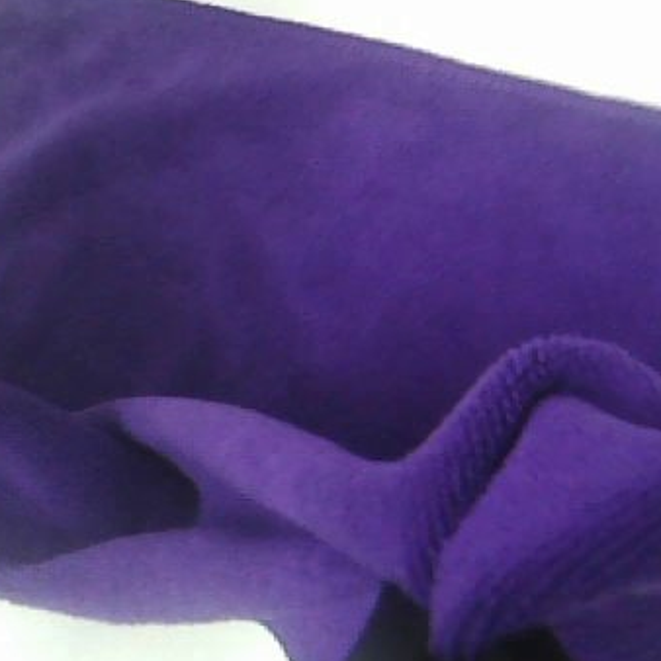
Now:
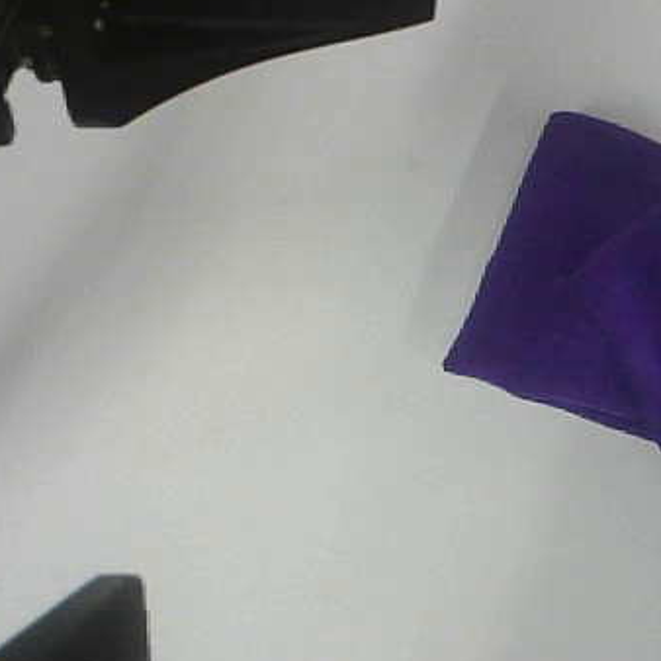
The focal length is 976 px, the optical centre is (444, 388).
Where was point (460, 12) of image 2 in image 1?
out of view
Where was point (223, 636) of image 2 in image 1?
out of view
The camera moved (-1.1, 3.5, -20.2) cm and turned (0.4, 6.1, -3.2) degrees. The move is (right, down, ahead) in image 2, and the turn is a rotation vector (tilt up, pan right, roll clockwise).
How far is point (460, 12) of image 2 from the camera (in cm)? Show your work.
Match in image 1: out of view, so can't triangulate
Depth by eye ~ 44.5 cm
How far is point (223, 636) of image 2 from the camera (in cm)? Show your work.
Match in image 1: out of view, so can't triangulate
Depth by eye ~ 41.3 cm
